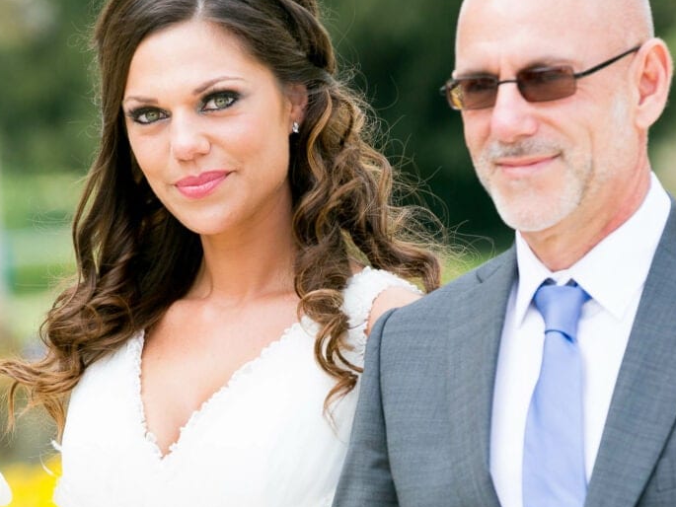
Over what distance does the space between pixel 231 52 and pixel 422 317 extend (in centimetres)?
109

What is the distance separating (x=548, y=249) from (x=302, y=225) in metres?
1.33

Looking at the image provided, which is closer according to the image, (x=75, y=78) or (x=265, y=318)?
(x=265, y=318)

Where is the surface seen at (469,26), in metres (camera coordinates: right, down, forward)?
(0.26, -0.44, 2.53)

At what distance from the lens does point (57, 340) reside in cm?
395

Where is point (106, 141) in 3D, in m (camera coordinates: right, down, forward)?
(-0.69, -0.33, 3.84)

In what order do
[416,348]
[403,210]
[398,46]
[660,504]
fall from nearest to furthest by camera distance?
[660,504], [416,348], [403,210], [398,46]

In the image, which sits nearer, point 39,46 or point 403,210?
point 403,210

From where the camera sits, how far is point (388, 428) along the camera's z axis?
2.72 meters

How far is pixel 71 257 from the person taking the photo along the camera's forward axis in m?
4.76

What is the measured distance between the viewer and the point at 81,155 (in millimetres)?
20535

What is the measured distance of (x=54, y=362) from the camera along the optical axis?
3.97 meters

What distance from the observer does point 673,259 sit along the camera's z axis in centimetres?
250

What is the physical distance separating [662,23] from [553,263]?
1970 cm

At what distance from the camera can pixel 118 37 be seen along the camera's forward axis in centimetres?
361

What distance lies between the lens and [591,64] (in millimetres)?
2435

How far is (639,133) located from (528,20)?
12.5 inches

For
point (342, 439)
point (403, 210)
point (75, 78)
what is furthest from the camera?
point (75, 78)

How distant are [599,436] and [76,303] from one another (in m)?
2.03

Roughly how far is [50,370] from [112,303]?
10.9 inches

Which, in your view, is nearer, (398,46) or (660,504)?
(660,504)

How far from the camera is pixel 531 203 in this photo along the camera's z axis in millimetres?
2491

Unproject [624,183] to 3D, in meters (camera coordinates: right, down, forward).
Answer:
(0.55, -0.13, 2.51)
